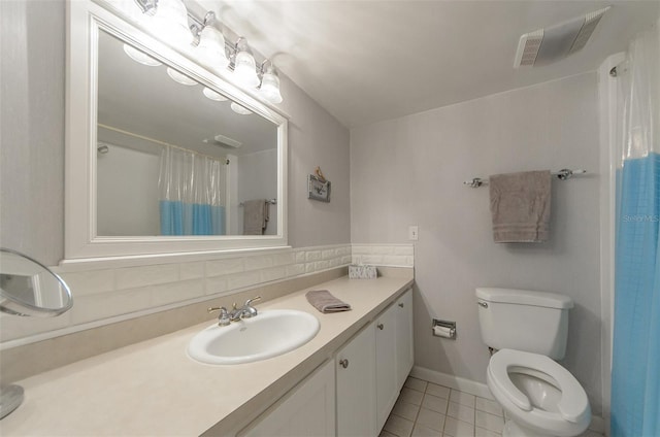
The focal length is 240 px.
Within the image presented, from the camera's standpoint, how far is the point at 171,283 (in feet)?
2.91

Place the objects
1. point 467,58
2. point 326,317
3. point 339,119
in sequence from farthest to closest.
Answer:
point 339,119 > point 467,58 > point 326,317

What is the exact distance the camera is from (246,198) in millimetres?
1251

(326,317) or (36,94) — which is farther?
(326,317)

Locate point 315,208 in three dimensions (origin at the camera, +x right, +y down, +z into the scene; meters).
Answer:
(-0.11, -0.07, 1.73)

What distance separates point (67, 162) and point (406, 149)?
1932mm

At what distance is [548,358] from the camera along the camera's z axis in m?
1.32

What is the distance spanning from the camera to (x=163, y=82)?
3.07 feet

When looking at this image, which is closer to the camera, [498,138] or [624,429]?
[624,429]

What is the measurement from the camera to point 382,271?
6.61ft

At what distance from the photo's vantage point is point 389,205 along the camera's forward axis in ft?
6.63

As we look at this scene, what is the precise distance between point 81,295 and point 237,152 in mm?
816

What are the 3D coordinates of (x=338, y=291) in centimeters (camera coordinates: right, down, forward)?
(6, 46, 150)

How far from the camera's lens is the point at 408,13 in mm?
1066

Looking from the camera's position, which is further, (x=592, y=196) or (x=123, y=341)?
(x=592, y=196)

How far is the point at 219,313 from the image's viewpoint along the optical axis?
104 cm

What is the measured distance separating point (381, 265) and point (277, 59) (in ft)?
5.36

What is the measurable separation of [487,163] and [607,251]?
823mm

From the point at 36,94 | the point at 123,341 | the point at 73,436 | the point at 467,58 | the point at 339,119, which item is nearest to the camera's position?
the point at 73,436

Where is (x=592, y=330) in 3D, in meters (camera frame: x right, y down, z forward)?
(1.55, 0.66, 1.41)

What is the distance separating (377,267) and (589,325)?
131 centimetres

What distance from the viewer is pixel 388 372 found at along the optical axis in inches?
52.8

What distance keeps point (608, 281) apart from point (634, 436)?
2.37ft
